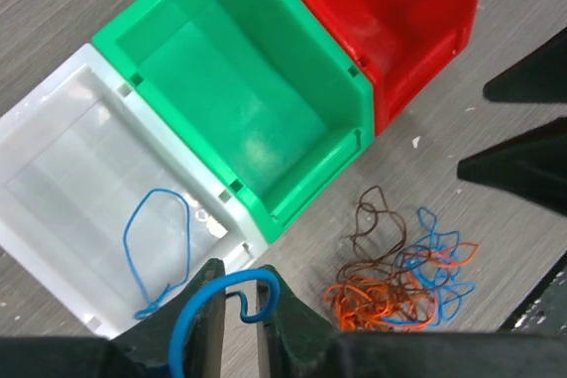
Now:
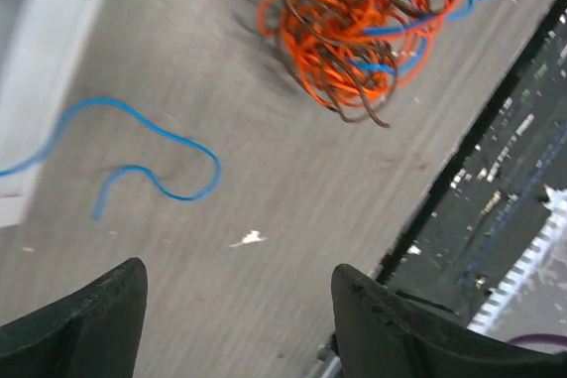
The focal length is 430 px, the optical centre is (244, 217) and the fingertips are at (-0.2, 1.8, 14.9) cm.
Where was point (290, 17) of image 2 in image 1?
[343, 298]
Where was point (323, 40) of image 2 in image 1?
[358, 315]
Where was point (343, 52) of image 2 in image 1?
[367, 324]
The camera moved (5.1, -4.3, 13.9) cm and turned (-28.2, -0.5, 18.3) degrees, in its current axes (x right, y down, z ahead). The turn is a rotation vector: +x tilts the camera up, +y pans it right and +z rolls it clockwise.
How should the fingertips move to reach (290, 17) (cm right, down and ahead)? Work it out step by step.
Match in image 1: (343, 298)
Lens distortion: small
Corrected for the turn = (343, 298) rotated by (28.2, 0.5, -18.3) degrees = (338, 46)
Disparity in x = 338 - 290 = 48 px
Pixels from centre = 338 - 244 = 94 px
Depth = (focal length × move right - pixels from centre × move ahead) / disparity = (430 × 5.1 - 94 × 13.9) / 48 = (2193 - 1306.6) / 48 = 886.4 / 48 = 18.5 cm
Right of the camera = (x - centre x) × depth / focal length = (290 - 244) × 18.5 / 430 = 2.0 cm
Down from the camera = (y - centre y) × depth / focal length = (17 - 217) × 18.5 / 430 = -8.6 cm
Offset = (right, down, depth) - fingertips = (2.0, -8.6, 18.5) - (-0.2, 1.8, 14.9) = (2.2, -10.4, 3.6) cm
If I closed now, would that point be between the fingertips? no
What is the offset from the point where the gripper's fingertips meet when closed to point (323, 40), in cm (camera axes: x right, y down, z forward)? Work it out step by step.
Match in image 1: (358, 315)
Lens distortion: small
Corrected for the turn = (358, 315) rotated by (28.2, 0.5, -18.3) degrees = (357, 59)
Disparity in x = 357 - 323 = 34 px
Pixels from centre = 357 - 244 = 113 px
Depth = (focal length × move right - pixels from centre × move ahead) / disparity = (430 × 5.1 - 113 × 13.9) / 34 = (2193 - 1570.7) / 34 = 622.3 / 34 = 18.3 cm
Right of the camera = (x - centre x) × depth / focal length = (323 - 244) × 18.3 / 430 = 3.4 cm
Down from the camera = (y - centre y) × depth / focal length = (40 - 217) × 18.3 / 430 = -7.5 cm
Offset = (right, down, depth) - fingertips = (3.4, -7.5, 18.3) - (-0.2, 1.8, 14.9) = (3.6, -9.3, 3.4) cm
If I closed now, would that point be between the fingertips? no
